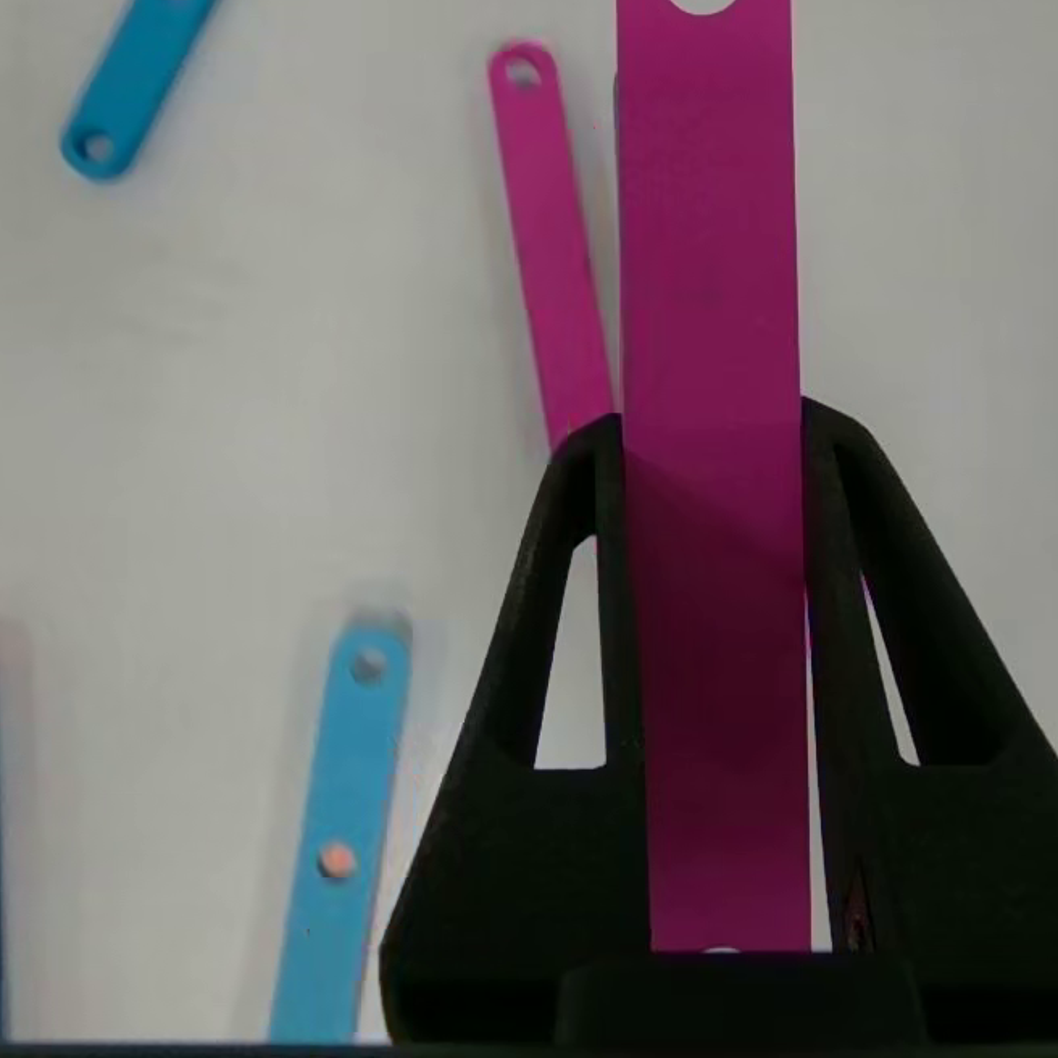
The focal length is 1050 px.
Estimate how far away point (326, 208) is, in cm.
29.4
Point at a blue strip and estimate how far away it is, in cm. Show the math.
Position in the image: (371, 652)
Edges: (304, 828), (382, 841)
Size in pixels = √((382 - 304)² + (841 - 828)²) = 79 px
Real size ≈ 2.0 cm
Distance = focal length × real size / size in pixels = 1050 × 2.0 / 79 = 26.6 cm
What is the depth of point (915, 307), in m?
0.31
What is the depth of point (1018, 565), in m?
0.30
